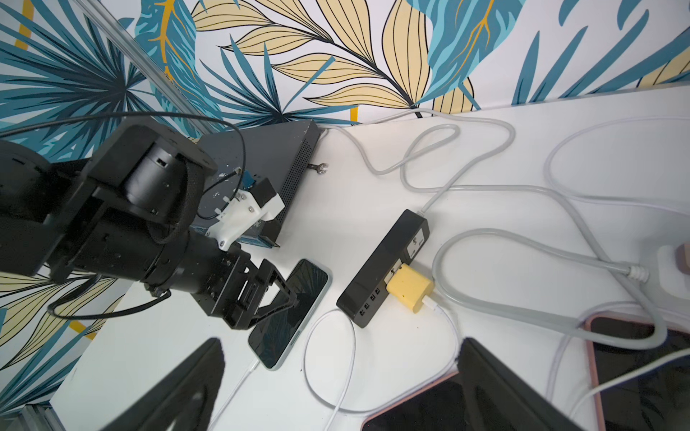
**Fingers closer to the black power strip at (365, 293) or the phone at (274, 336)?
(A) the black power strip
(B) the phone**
A

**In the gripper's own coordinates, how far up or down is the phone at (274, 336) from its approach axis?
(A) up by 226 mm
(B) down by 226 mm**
B

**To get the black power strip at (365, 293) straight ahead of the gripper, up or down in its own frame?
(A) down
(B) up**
A

